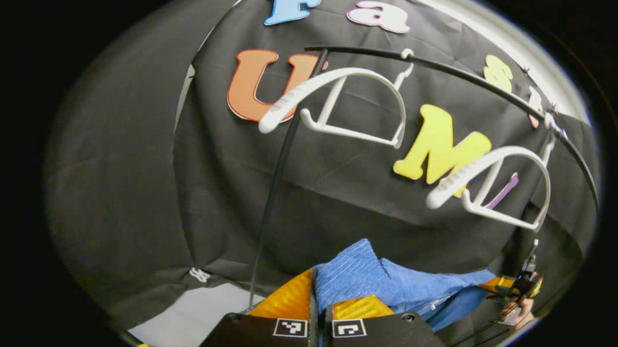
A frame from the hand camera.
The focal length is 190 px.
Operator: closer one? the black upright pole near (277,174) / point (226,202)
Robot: the black upright pole near (277,174)
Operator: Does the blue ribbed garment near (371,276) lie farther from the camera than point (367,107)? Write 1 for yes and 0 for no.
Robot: 0
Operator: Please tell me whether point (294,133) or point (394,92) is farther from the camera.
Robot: point (294,133)
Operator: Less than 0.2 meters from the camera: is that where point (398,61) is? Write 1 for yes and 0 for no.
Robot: 0
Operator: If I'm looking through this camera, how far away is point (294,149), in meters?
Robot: 0.575 meters
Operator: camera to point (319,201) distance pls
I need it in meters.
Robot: 0.632 meters
